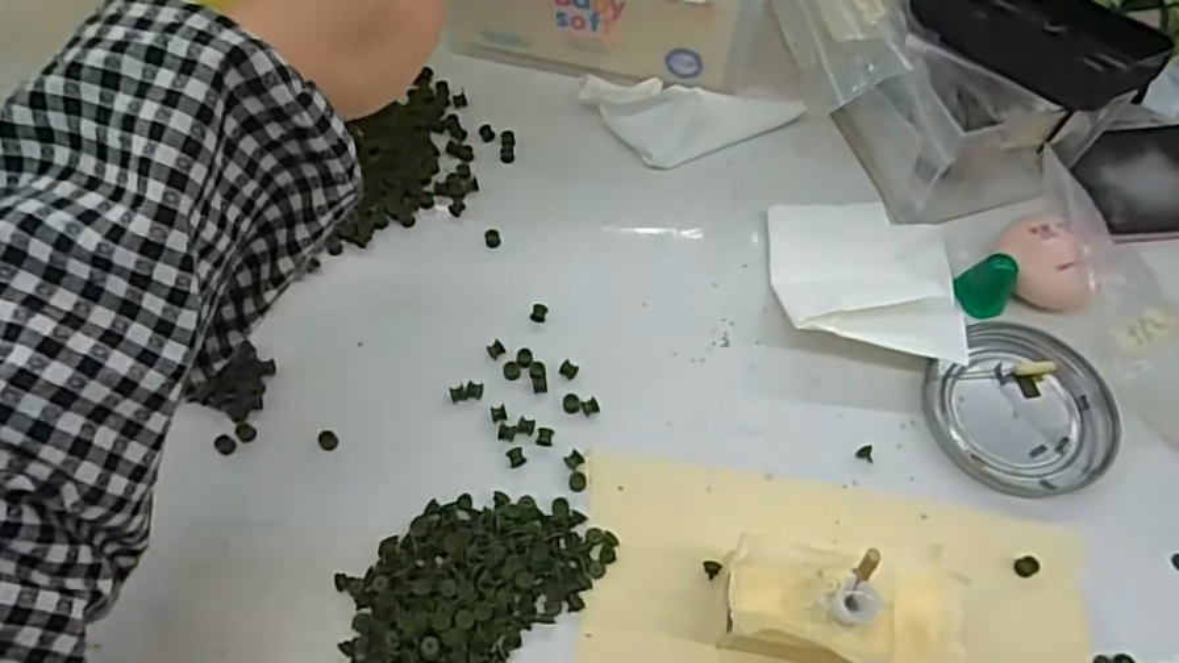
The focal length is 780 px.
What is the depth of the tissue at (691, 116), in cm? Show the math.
Edge pixels: (584, 76), (804, 112)
True size: about 11.7 cm
Apparent size = sqrt((804 - 584)^2 + (112 - 76)^2) = 223 px
Distance from the camera = focal length * true size / apparent size = 780 * 11.7 / 223 = 40.9 cm
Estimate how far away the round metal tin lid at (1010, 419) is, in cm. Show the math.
Edge pixels: (922, 408), (1118, 408)
True size: about 8.5 cm
Apparent size = 1118 - 922 = 196 px
Distance from the camera = focal length * true size / apparent size = 780 * 8.5 / 196 = 33.8 cm
